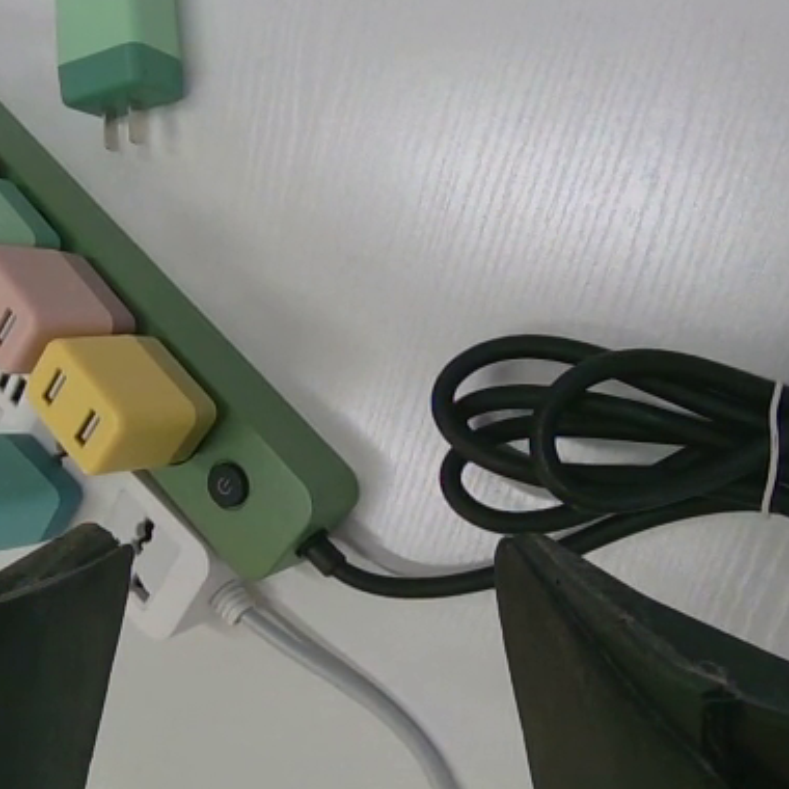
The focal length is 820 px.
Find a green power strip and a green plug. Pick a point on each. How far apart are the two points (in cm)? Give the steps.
Green power strip: at (266, 482), depth: about 26.9 cm
Green plug: at (117, 28), depth: about 27.7 cm
Offset in the image plane: about 16.4 cm
Depth offset = 27.7 - 26.9 = 0.8 cm
Straight-line distance = sqrt(offset in the image plane^2 + depth offset^2) = sqrt(16.4^2 + 0.8^2) = 16.4 cm
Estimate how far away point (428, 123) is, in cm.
25.4
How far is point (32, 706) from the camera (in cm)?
10.3
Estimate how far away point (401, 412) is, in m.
0.272
